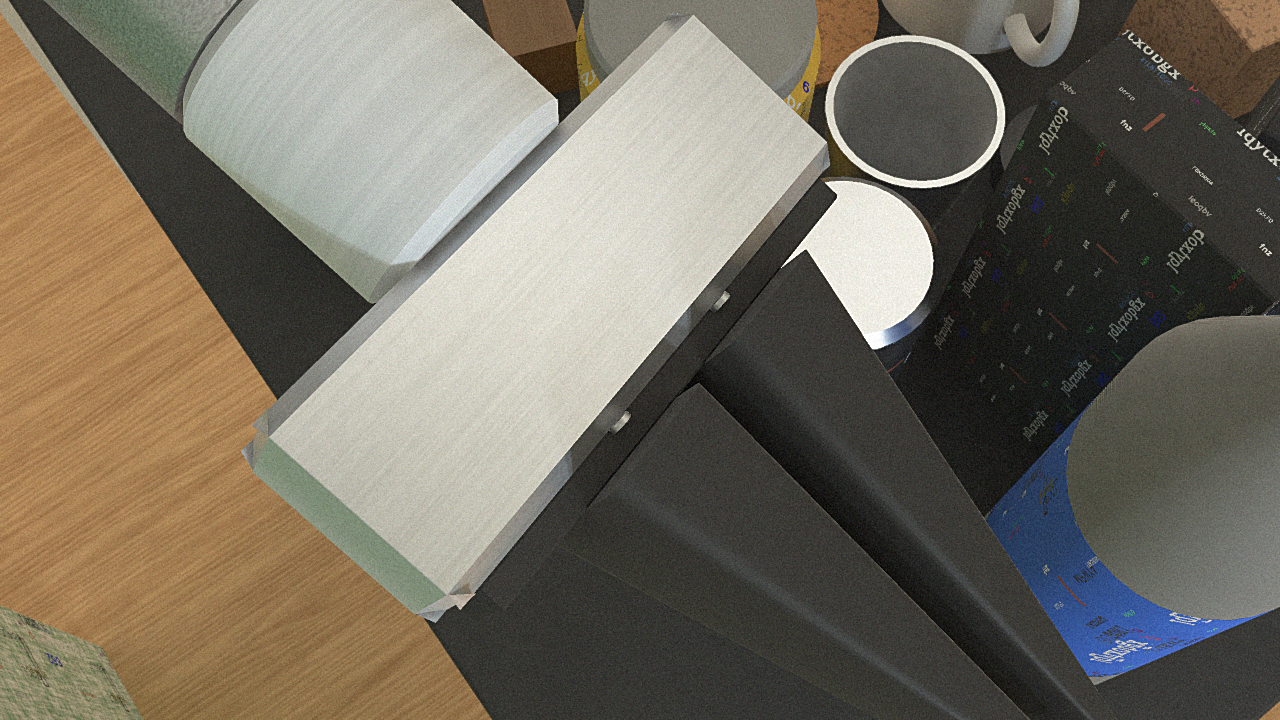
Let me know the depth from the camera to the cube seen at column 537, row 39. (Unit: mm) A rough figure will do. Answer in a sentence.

In this image, the depth of the cube seen at column 537, row 39 is roughly 563 mm.

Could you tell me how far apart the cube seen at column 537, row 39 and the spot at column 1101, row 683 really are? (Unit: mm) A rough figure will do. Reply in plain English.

Straight-line distance, the cube seen at column 537, row 39 to the spot at column 1101, row 683: 356 mm.

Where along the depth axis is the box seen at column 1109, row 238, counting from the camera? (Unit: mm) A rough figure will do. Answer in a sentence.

As far as I can tell, the box seen at column 1109, row 238 is 396 mm from the camera.

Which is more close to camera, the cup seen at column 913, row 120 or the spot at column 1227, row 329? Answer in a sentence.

Out of the cup seen at column 913, row 120 and the spot at column 1227, row 329, closest to the camera is the spot at column 1227, row 329.

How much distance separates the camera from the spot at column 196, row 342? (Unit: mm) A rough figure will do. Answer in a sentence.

From the viewpoint of this photo, the spot at column 196, row 342 is 1531 mm away.

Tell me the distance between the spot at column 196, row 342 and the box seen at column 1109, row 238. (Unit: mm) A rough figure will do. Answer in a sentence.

The Euclidean distance from the spot at column 196, row 342 to the box seen at column 1109, row 238 measures 1324 mm.

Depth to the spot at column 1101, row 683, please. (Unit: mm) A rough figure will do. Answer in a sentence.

The camera depth at the spot at column 1101, row 683 is 491 mm.

